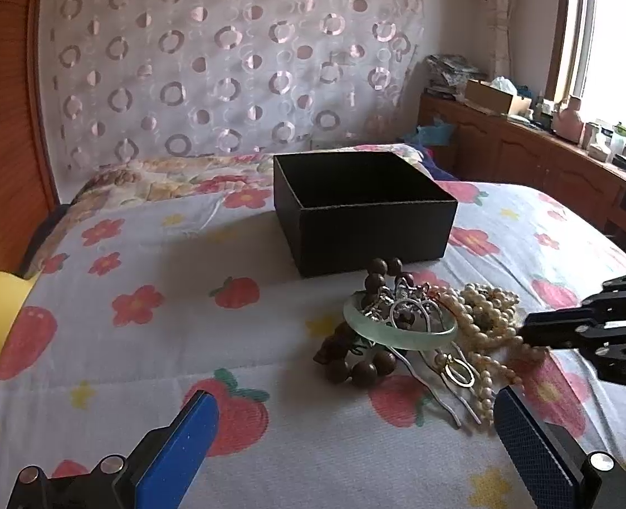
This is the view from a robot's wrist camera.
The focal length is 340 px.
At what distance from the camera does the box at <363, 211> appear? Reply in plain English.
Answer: From the viewpoint of this photo, the box at <363, 211> is 23.5 cm away.
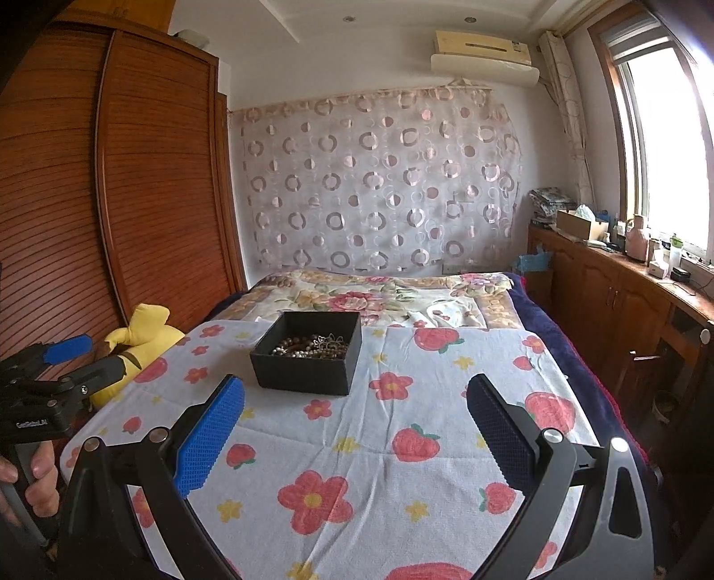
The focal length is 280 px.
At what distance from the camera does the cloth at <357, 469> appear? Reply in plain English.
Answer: From the viewpoint of this photo, the cloth at <357, 469> is 22.9 cm away.
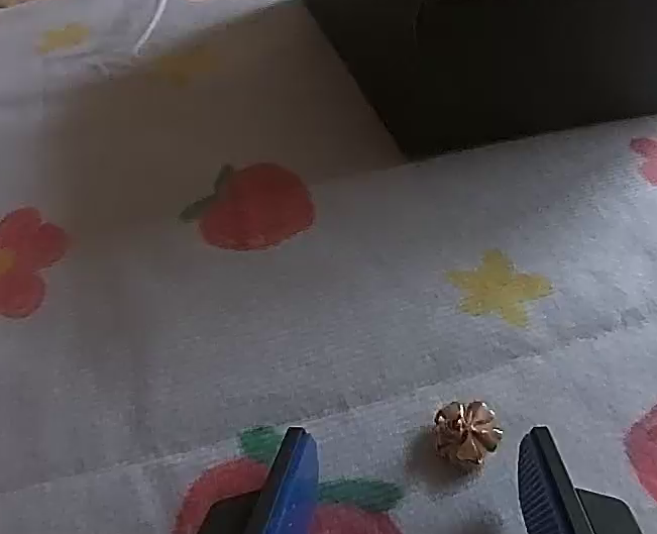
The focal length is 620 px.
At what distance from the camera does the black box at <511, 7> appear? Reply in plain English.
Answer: From the viewpoint of this photo, the black box at <511, 7> is 15.2 cm away.
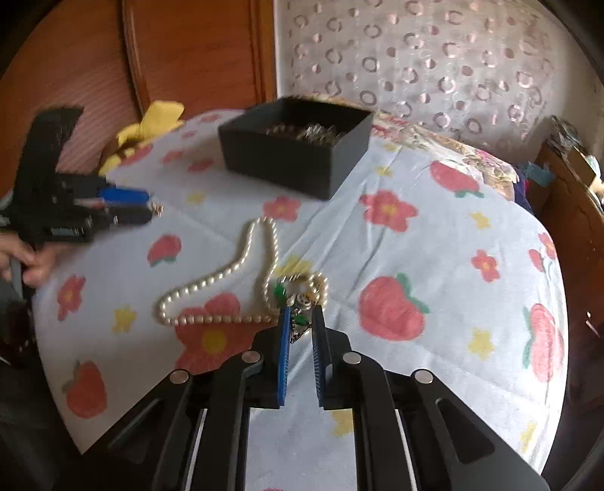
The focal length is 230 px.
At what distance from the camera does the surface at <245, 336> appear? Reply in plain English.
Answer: From the viewpoint of this photo, the surface at <245, 336> is 13.3 cm away.
